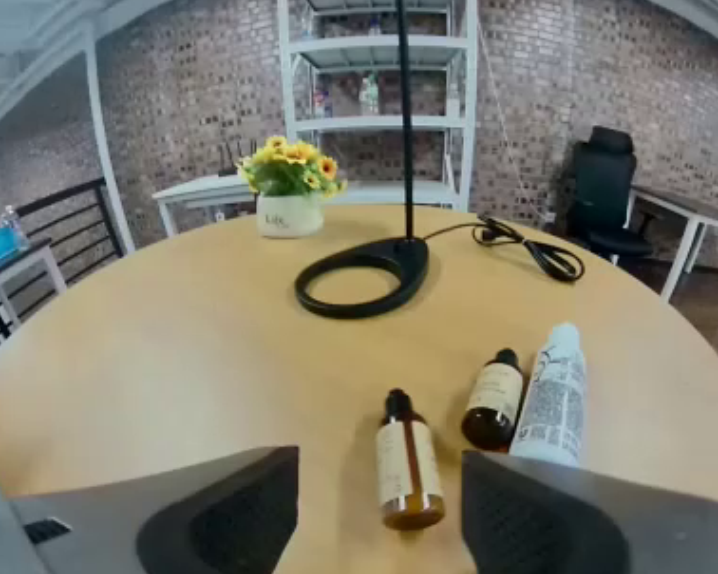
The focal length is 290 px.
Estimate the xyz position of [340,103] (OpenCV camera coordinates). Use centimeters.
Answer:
(-14.7, -136.4, 195.8)

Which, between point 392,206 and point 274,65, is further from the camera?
point 274,65

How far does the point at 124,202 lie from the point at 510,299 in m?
3.580

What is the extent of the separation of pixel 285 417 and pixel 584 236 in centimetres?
205.1

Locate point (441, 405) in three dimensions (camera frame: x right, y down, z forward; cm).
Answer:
(5.9, 8.6, 19.1)

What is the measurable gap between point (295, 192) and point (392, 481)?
48.5cm

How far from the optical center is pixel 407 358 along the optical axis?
23.9cm

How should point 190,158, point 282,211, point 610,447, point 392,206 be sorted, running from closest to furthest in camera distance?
point 610,447 → point 282,211 → point 392,206 → point 190,158

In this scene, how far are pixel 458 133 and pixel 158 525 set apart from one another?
236.7 cm

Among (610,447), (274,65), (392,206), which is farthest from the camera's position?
(274,65)

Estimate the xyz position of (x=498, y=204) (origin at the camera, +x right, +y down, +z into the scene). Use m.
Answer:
(1.108, -0.679, 2.115)

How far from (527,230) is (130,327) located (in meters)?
0.701

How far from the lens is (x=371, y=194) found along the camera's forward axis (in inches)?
67.63

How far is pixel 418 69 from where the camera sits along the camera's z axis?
1760 millimetres

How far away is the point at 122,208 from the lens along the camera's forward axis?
2.473 meters

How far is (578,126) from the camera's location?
1719mm

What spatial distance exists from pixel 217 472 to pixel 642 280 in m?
2.995

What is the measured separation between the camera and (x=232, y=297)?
35.5cm

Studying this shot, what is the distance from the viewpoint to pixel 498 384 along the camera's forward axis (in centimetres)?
16.4

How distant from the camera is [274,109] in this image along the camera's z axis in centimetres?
202.3

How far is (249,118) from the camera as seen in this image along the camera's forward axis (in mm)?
2075

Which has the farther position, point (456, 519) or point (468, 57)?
point (468, 57)

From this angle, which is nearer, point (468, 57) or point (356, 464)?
point (356, 464)
